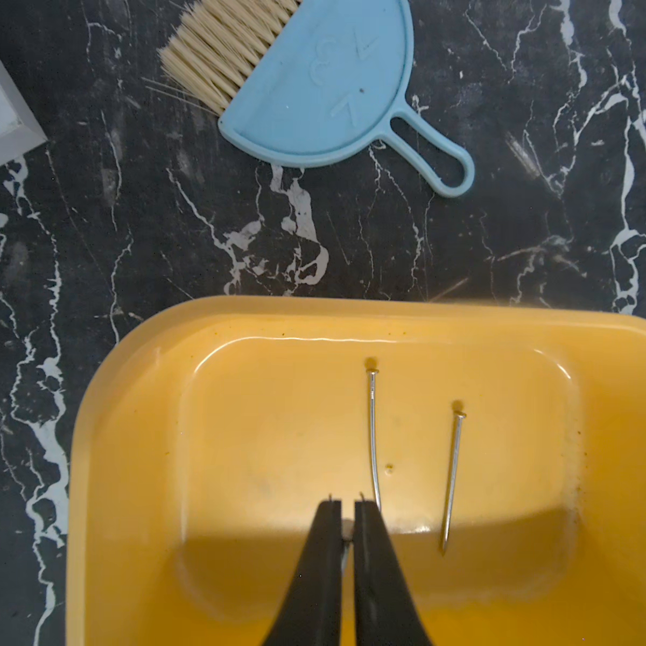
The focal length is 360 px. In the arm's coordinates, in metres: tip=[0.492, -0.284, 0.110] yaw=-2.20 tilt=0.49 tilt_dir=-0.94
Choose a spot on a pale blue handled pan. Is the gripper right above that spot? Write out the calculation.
Pale blue handled pan: pixel (320, 97)
Where the gripper would land: (321, 421)
Offset right in the image ≈ 0.000 m
Offset up in the image ≈ 0.152 m
Image right, in the arm's axes = (cos(yaw), sin(yaw)) = (cos(-2.20), sin(-2.20)) = (-0.589, -0.808)
Image up, in the arm's axes = (-sin(yaw), cos(yaw)) = (0.808, -0.589)
Move = offset right × image right + offset up × image up = 0.000 × (-0.589, -0.808) + 0.152 × (0.808, -0.589) = (0.123, -0.090) m
New position = tip + move = (0.492, -0.284) + (0.123, -0.090) = (0.615, -0.374) m
Length of the move = √(0.123² + (-0.090)²) = 0.152 m
Lined up (within 0.02 m)? 0.152 ≥ 0.02, so no
